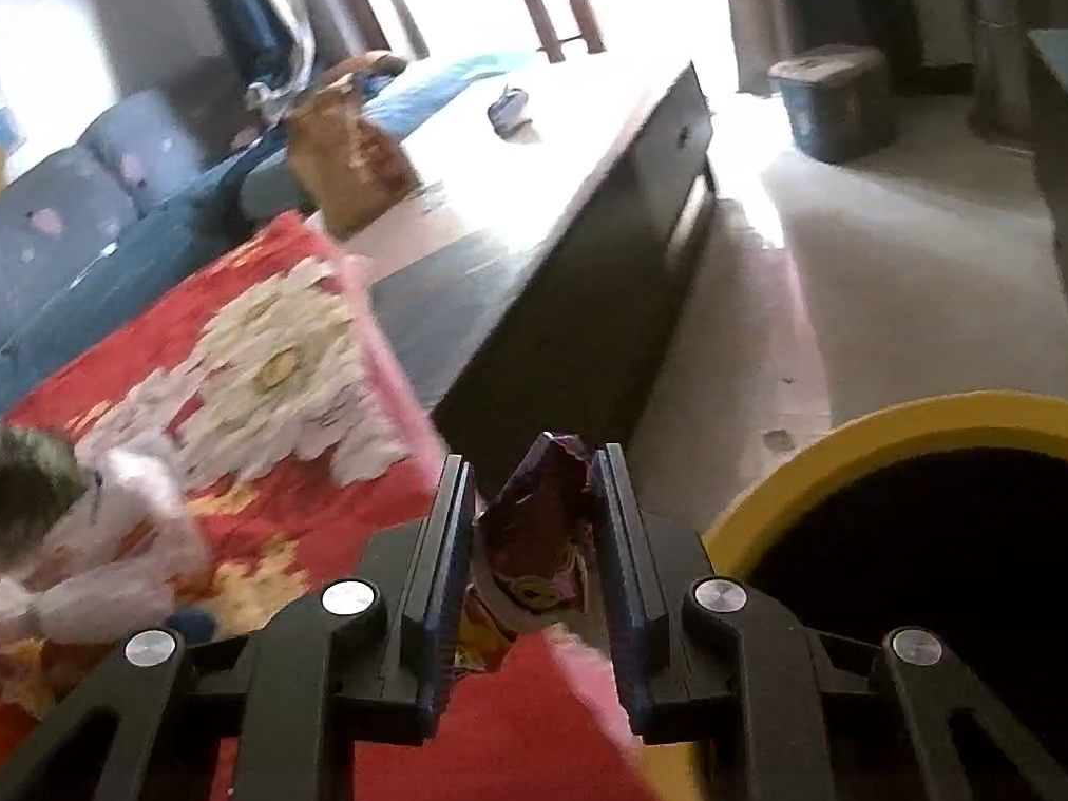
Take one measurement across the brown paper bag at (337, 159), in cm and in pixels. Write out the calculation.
Physical size ≈ 17.9 cm
Opposite edges: (300, 182), (387, 131)
Apparent size = √((387 − 300)² + (182 − 131)²) = 101 px
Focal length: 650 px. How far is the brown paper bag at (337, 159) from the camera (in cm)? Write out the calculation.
Depth = focal length × physical size ÷ apparent size = 650 × 17.9 ÷ 101 = 115.2 cm
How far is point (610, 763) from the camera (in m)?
0.157
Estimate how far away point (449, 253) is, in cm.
87.6
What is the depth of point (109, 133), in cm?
247.4
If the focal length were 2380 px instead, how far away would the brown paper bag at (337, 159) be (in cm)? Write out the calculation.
Depth = focal length × physical size ÷ apparent size = 2380 × 17.9 ÷ 101 = 421.8 cm
